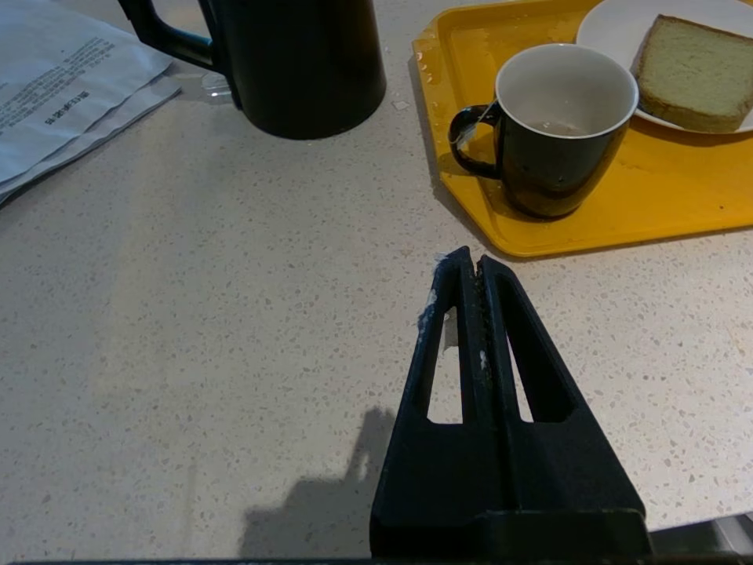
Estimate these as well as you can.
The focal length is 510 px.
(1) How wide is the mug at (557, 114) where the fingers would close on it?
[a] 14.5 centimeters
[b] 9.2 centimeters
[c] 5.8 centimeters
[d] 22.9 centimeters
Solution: b
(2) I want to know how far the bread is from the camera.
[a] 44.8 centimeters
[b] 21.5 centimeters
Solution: a
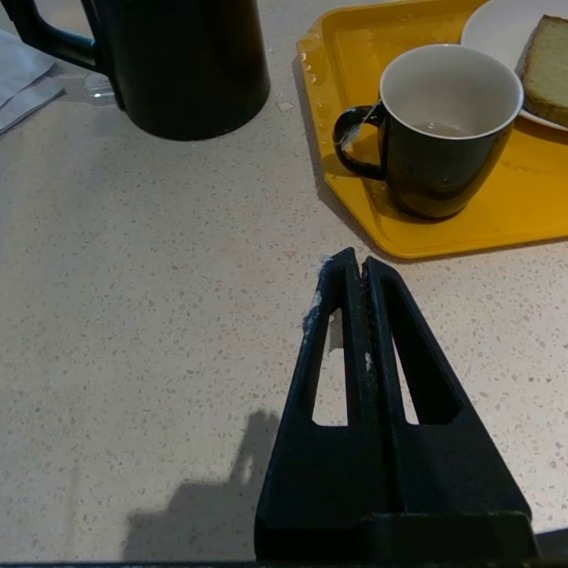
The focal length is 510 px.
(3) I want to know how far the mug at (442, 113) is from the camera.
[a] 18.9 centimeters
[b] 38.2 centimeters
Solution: b
